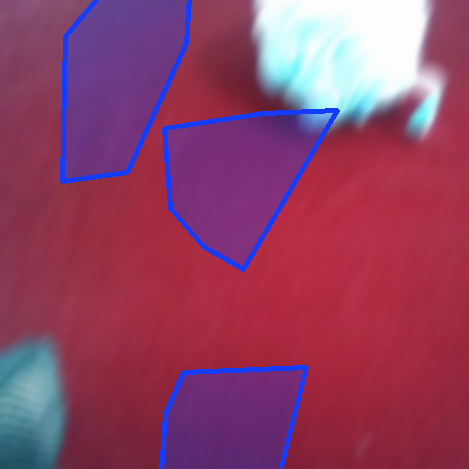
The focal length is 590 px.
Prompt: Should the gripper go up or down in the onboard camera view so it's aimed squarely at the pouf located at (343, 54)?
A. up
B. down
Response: A

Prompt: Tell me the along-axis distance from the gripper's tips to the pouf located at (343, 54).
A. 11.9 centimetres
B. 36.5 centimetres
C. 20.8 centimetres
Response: B

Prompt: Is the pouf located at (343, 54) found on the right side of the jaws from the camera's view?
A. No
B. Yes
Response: B

